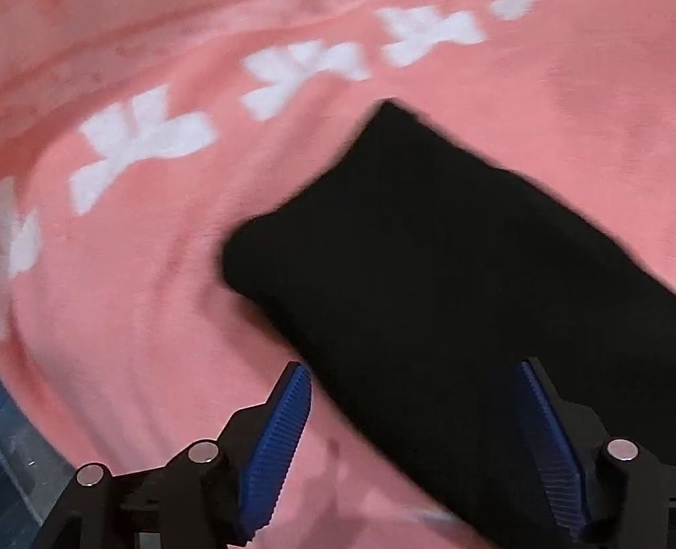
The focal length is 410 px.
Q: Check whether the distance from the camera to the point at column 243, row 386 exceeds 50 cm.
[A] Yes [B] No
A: [B] No
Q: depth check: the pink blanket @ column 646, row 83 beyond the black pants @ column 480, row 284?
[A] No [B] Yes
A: [B] Yes
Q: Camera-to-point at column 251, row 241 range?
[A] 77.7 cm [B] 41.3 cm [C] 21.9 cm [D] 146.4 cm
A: [C] 21.9 cm
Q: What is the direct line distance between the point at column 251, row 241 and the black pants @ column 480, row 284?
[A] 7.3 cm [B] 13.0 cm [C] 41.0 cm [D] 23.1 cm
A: [B] 13.0 cm
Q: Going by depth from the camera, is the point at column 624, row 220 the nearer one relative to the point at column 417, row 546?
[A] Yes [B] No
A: [B] No
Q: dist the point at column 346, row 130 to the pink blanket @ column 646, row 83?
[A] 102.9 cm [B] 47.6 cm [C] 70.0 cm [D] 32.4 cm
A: [D] 32.4 cm
